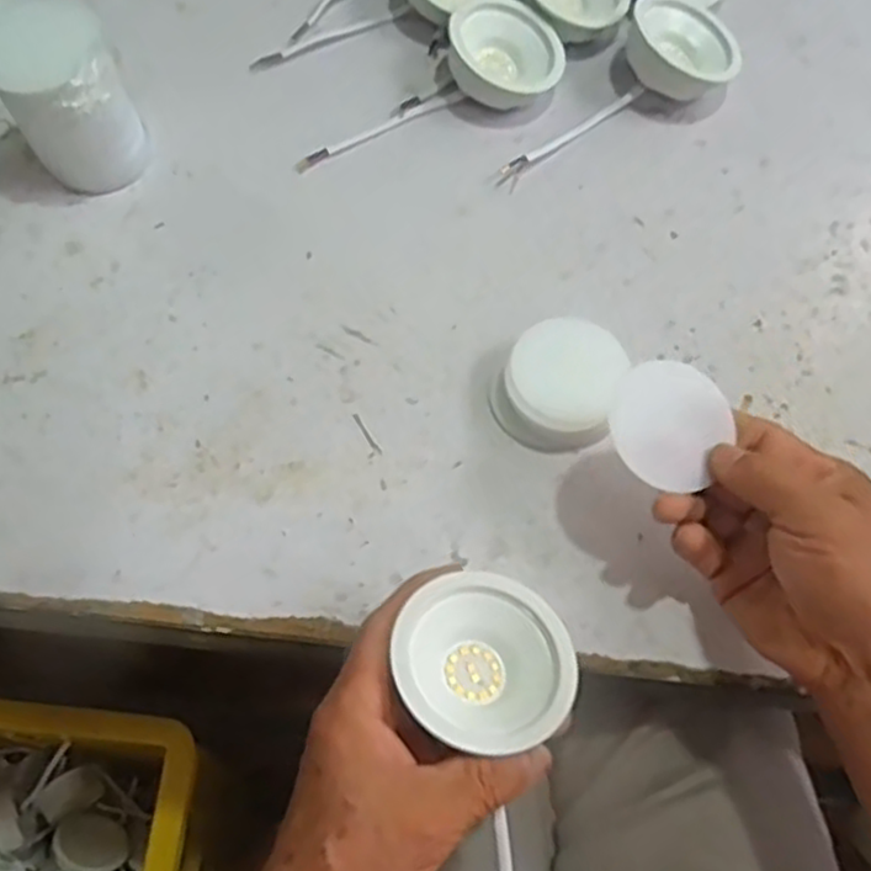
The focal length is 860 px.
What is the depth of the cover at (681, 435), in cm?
36.9
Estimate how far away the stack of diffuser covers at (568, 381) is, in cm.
43.6
